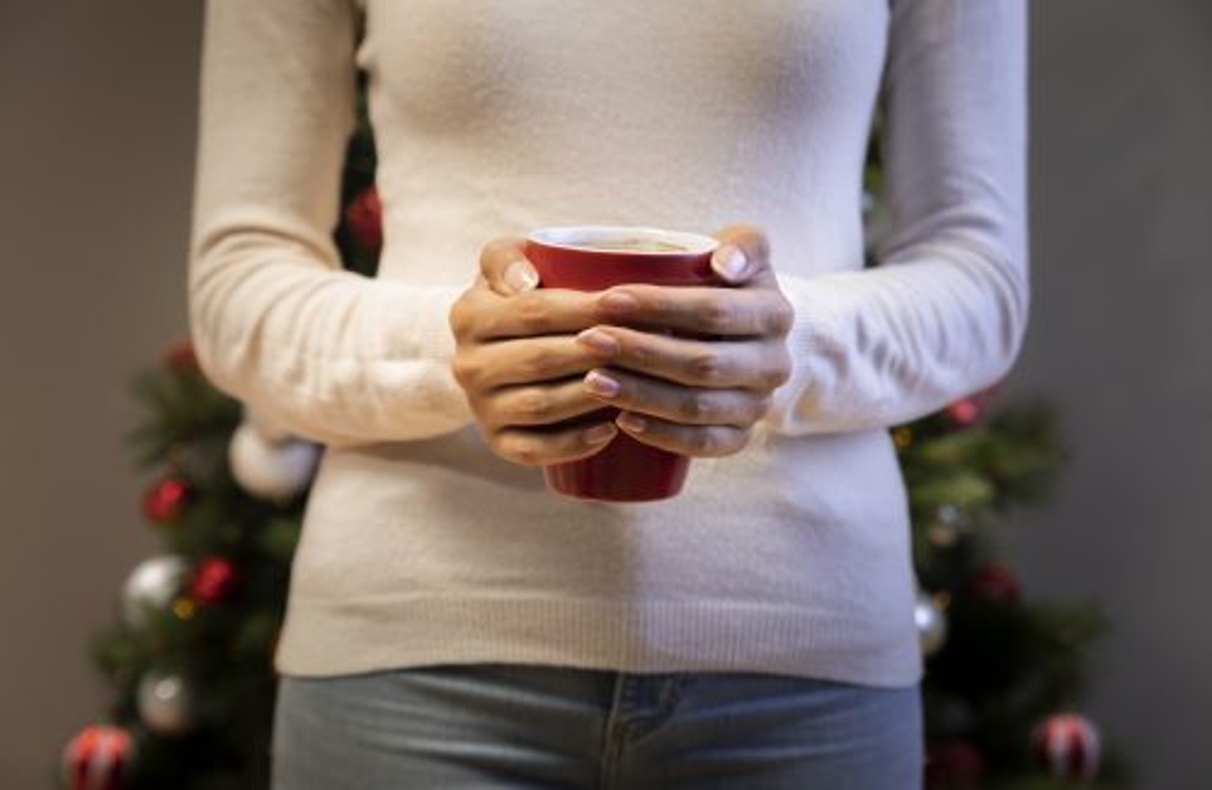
Tell me if the red mug is wider than 40 millimeters.
Yes.
Can you tell how far the white ornament ball @ (270, 464) is from the camera? Roughly is fine.
1465 millimeters.
Work out how long the red mug is. Roughly is fine.
106 millimeters.
